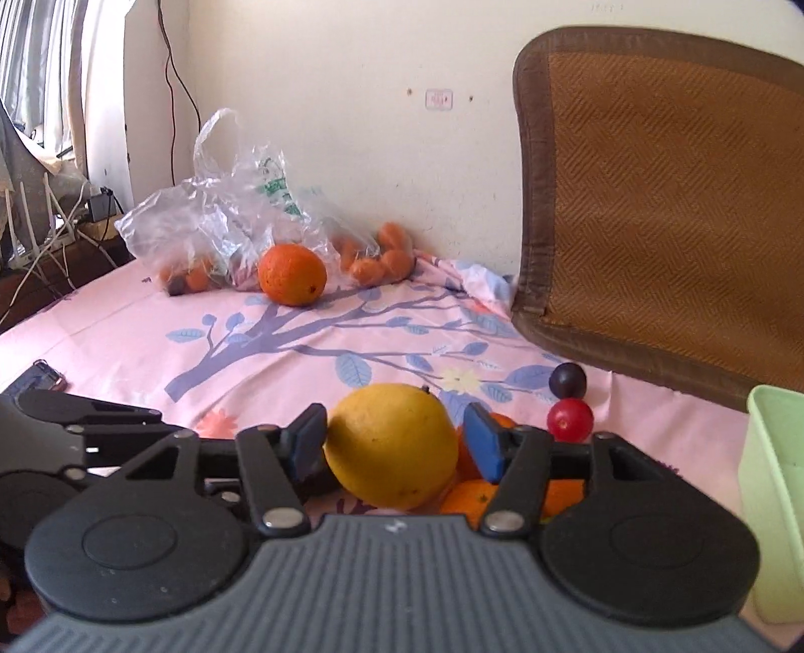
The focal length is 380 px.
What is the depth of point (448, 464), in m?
0.135
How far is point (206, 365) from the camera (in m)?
0.273
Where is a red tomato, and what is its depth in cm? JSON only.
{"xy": [571, 420], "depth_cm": 19.4}
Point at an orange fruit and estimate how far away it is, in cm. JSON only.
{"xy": [291, 275], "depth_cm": 34.7}
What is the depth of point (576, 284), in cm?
35.5
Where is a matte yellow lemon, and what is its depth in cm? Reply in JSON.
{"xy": [392, 443], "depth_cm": 13.1}
